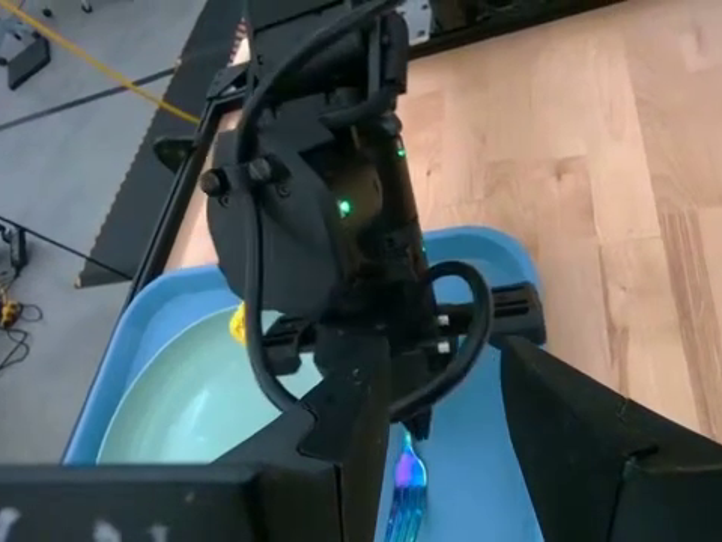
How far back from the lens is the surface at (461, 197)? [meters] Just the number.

0.46

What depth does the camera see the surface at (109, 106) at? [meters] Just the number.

3.08

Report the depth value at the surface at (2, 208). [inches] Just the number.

118

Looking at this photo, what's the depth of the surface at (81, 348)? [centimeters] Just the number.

206

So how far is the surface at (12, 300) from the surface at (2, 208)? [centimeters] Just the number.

82

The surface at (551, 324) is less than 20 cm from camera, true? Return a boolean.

false

